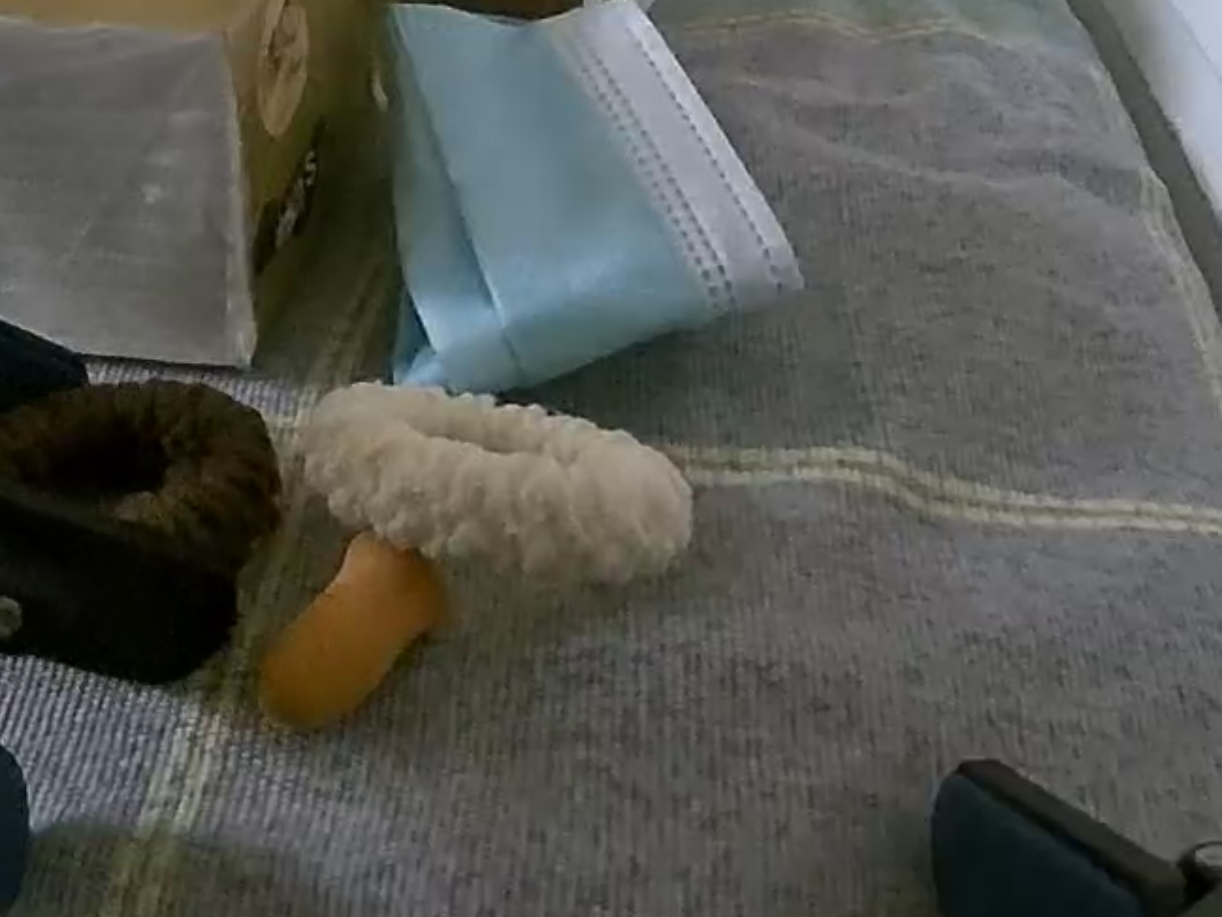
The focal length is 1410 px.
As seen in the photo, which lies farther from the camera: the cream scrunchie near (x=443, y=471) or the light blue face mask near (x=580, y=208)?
the light blue face mask

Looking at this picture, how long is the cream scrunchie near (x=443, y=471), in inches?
1.9 inches

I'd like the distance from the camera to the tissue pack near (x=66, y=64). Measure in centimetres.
18.2 centimetres

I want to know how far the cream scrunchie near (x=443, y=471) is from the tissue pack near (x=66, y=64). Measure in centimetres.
8.0 centimetres

